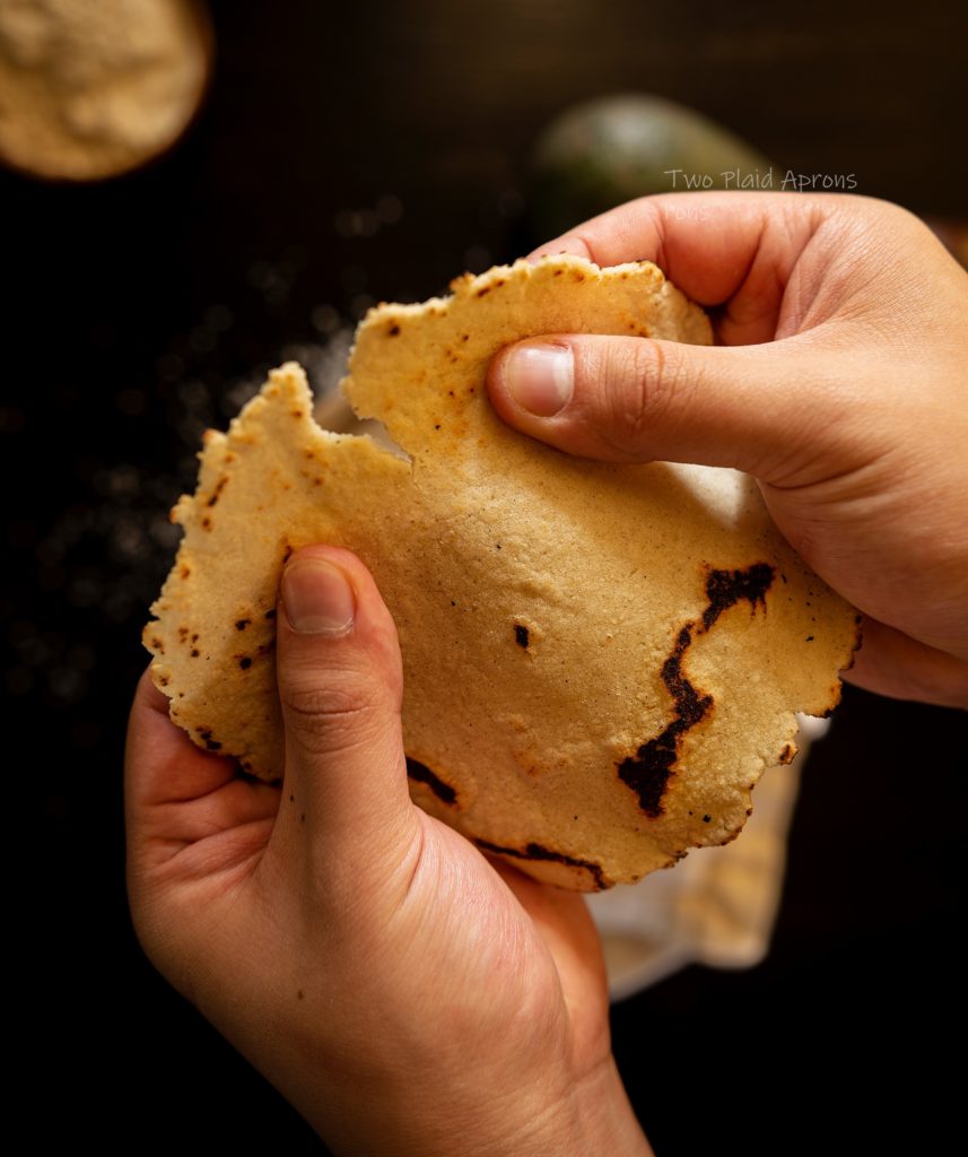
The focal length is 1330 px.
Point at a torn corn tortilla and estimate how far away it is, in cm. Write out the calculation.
Pixel: (515, 591)
Endpoints: (208, 435), (792, 741)
Apparent size = sqrt((792 - 208)**2 + (741 - 435)**2) = 659 px
Real size ~ 12.1 cm
Distance = focal length * real size / apparent size = 1330 * 12.1 / 659 = 24.4 cm
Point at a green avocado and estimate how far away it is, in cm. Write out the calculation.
Pixel: (634, 157)
Endpoints: (532, 172), (761, 153)
Apparent size = sqrt((761 - 532)**2 + (172 - 153)**2) = 230 px
Real size ~ 6.1 cm
Distance = focal length * real size / apparent size = 1330 * 6.1 / 230 = 35.3 cm
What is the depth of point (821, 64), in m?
0.396
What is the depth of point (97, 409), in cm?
36.4
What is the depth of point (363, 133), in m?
0.377
